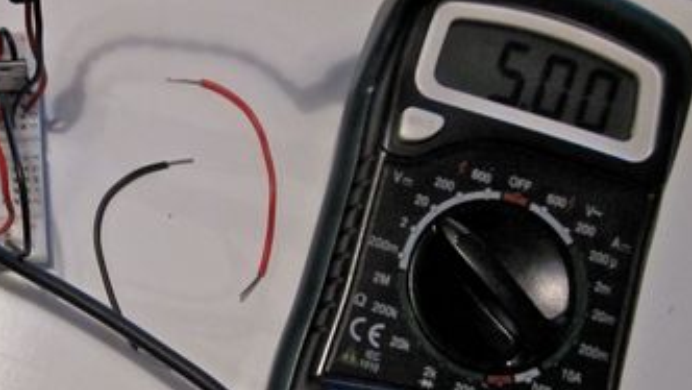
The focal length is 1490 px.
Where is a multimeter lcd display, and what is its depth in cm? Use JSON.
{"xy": [538, 76], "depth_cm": 34.1}
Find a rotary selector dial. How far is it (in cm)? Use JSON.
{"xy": [490, 284], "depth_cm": 32.8}
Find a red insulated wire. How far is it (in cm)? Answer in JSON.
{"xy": [267, 172], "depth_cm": 36.8}
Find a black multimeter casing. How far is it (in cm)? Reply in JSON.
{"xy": [419, 384], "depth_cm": 32.9}
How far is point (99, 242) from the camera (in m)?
0.36
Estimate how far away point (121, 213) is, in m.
0.36
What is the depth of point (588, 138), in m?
0.34
